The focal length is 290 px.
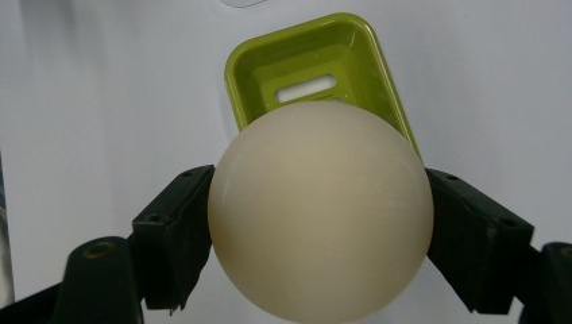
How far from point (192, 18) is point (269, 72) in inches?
3.24

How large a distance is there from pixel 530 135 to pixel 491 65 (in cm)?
5.4

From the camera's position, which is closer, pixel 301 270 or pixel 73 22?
pixel 301 270

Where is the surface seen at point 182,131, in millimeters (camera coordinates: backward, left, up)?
(-211, 74, 22)

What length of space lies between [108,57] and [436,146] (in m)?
0.248

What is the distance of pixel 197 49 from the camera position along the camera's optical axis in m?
0.218

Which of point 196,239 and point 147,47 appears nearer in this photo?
point 196,239

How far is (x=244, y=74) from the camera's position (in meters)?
0.185

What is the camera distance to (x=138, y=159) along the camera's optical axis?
0.210 meters

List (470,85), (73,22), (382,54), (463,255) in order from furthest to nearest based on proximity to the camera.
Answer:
(73,22)
(470,85)
(382,54)
(463,255)

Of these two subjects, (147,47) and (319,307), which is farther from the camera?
(147,47)

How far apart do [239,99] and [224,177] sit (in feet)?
0.328

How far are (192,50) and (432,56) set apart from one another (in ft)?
0.570

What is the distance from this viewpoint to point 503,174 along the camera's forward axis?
0.632 ft

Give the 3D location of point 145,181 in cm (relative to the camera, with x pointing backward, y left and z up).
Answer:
(-20.8, 10.0, -1.4)

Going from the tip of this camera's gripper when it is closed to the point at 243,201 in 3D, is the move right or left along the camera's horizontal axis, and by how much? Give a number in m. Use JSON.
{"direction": "left", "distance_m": 0.020}

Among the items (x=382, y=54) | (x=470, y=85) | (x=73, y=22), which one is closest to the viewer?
(x=382, y=54)

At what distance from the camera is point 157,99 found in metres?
0.215

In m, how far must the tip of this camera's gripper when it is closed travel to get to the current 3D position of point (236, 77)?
0.093

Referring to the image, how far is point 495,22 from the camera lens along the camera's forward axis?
0.206 meters

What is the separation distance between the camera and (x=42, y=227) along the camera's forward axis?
0.209 metres

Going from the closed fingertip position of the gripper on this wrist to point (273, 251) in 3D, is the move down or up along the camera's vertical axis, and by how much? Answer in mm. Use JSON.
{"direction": "down", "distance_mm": 17}

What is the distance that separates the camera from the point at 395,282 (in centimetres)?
7.9

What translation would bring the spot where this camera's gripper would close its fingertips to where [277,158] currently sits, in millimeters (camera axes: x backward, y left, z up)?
(36, 11, 7)

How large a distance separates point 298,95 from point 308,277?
0.477ft

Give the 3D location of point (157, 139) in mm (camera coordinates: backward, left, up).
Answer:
(-211, 93, 16)

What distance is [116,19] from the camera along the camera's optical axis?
0.741 feet
